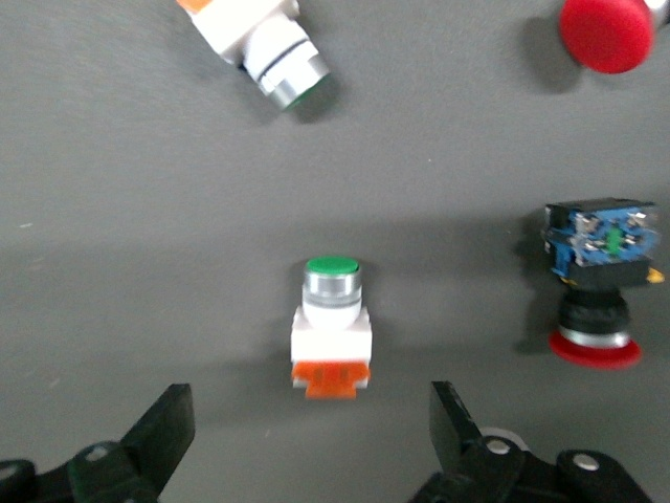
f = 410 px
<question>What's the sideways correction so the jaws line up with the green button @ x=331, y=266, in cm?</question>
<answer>About 0.7 cm to the right, I think.</answer>
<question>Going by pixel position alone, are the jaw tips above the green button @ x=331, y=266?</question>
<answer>No.</answer>
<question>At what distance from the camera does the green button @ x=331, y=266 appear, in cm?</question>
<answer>Maybe 18.6 cm.</answer>
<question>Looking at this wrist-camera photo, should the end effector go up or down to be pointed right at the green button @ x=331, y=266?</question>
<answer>Up in the wrist-cam view.</answer>
